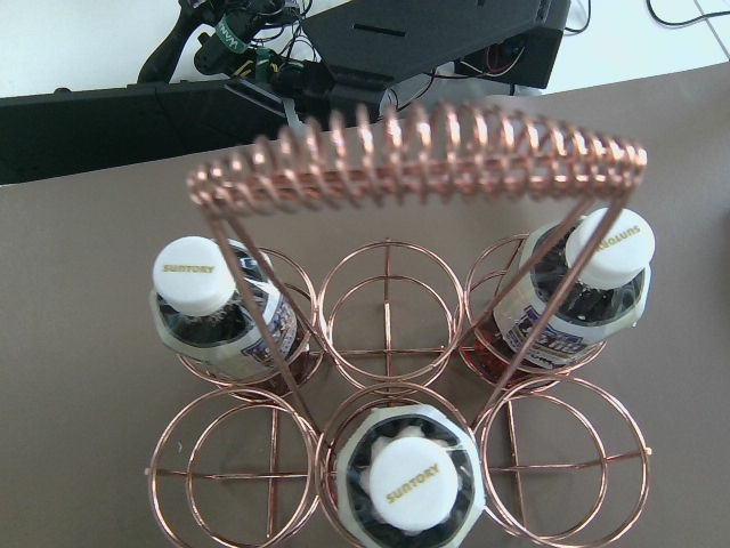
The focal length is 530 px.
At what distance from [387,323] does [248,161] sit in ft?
1.08

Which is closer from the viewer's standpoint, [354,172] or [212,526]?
[354,172]

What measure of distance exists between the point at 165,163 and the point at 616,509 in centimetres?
46.5

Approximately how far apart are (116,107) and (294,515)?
376 mm

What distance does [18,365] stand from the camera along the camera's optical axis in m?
0.42

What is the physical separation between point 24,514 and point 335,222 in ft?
1.06

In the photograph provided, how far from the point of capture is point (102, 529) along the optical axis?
0.38 m

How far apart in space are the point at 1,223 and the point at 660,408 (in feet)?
1.87

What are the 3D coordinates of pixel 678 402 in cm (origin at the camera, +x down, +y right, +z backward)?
(9.4, 23.4, -39.7)

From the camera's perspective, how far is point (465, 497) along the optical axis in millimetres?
211

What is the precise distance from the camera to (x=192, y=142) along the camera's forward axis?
1.714 feet

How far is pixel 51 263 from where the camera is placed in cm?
45.6

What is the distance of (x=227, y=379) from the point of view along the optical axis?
29.6cm

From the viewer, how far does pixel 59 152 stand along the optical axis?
0.52 metres

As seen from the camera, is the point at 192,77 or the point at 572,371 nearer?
the point at 572,371

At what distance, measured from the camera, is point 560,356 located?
286 millimetres

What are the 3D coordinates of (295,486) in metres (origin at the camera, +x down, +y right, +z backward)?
(0.151, -0.050, -0.383)

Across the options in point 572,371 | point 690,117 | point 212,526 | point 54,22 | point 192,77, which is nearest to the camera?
point 212,526

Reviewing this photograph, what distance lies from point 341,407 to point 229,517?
110mm

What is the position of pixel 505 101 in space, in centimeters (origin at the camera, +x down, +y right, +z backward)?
(-16.7, 13.3, -50.4)

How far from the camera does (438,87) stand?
626mm

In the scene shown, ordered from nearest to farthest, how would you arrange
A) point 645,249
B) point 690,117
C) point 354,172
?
point 354,172, point 645,249, point 690,117

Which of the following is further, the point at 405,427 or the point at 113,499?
the point at 113,499
